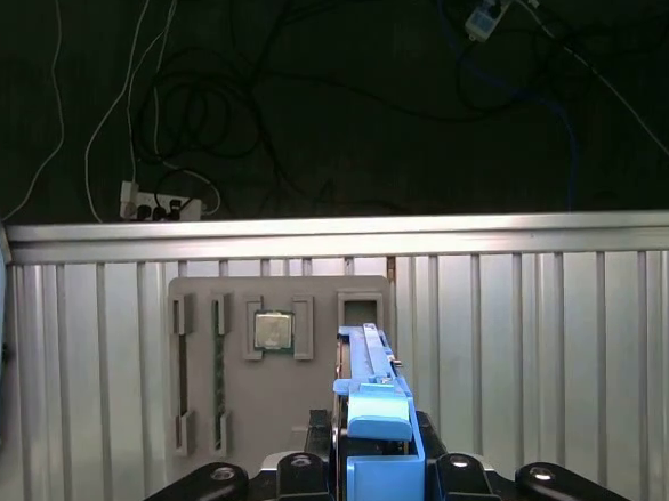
estimated depth of the spot at pixel <5, 308> - 16.2 in
camera range to the spot at pixel <531, 120> - 49.1 in
depth reading for the disk near <370, 365> - 6.8 in
sensor-to-spot at pixel <290, 168> distance - 49.6 in
how much farther the spot at pixel <488, 33> is than the spot at pixel <517, 357> - 32.4 in
distance the disk near <370, 365> to the spot at pixel <360, 138> - 44.9 in
real distance the spot at pixel <488, 33> to the spot at pixel <290, 168> - 26.1 in
